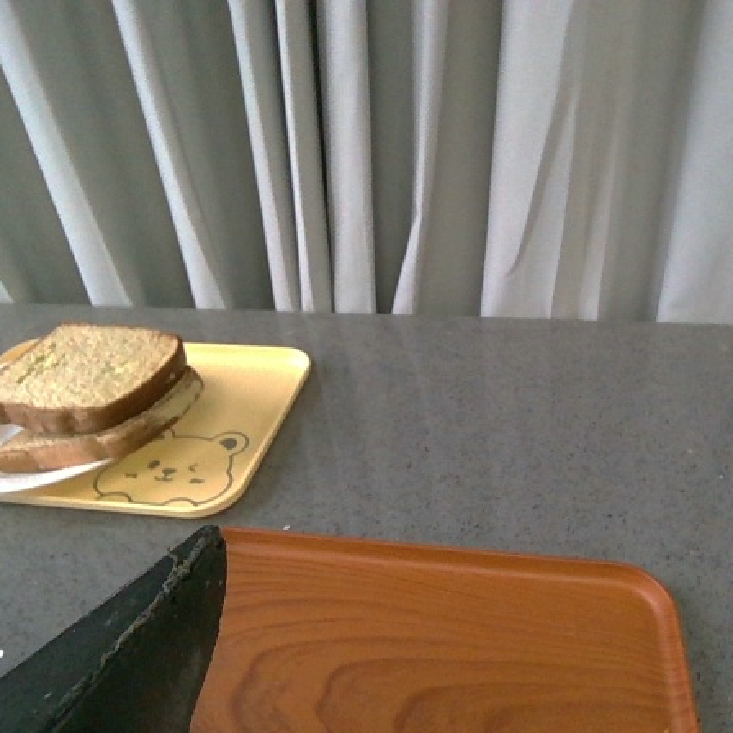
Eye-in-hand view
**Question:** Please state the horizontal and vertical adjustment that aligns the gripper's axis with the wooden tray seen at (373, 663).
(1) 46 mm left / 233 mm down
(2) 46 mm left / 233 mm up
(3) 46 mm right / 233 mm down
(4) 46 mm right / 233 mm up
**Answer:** (1)

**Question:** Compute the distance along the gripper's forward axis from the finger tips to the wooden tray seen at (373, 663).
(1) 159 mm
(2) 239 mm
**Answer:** (1)

